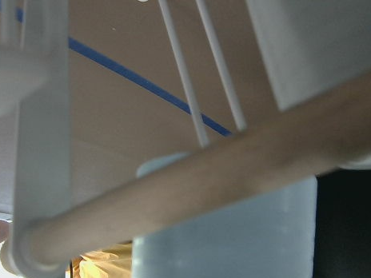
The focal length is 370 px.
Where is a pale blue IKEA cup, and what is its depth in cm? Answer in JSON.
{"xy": [220, 269], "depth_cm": 10.1}
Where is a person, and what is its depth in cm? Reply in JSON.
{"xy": [99, 276], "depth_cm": 153.5}
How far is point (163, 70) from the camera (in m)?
0.311
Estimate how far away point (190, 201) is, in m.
0.075
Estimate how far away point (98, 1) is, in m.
0.240
